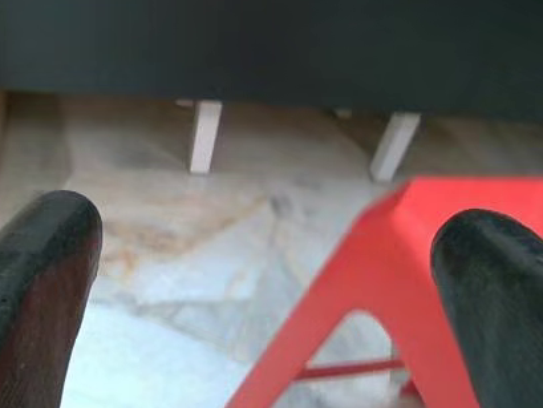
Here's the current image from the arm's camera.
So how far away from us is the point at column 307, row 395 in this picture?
That's 29.6 inches.
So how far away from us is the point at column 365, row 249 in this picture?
That's 15.2 inches.
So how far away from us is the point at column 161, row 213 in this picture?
That's 37.5 inches.
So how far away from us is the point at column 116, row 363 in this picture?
That's 28.1 inches.
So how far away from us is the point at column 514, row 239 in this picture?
That's 3.5 inches.
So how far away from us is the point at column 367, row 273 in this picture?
That's 15.1 inches.
